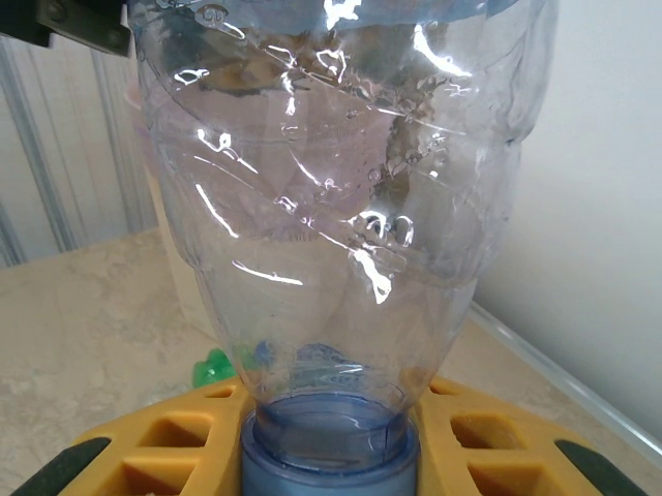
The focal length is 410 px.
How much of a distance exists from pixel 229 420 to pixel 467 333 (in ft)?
1.893

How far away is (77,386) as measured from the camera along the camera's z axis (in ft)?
1.510

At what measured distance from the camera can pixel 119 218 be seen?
29.02 inches

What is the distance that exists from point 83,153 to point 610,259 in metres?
0.786

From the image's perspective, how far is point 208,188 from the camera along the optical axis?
0.213ft

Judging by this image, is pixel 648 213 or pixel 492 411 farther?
pixel 648 213

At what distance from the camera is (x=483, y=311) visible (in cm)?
63.9

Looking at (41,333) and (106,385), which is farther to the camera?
(41,333)

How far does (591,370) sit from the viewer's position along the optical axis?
592mm

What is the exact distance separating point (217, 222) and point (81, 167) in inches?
28.12

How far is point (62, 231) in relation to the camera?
2.258 feet

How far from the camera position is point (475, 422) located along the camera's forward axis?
0.069 meters

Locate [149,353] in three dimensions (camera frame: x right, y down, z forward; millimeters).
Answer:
(-224, 136, 507)

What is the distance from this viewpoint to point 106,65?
59.8 centimetres

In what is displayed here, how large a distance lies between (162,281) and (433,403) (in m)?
0.599

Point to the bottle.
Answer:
(341,207)

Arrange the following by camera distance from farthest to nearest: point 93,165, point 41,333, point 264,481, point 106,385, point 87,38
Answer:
point 93,165 → point 41,333 → point 106,385 → point 87,38 → point 264,481

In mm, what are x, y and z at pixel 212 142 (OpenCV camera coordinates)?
(-19, -17, 68)
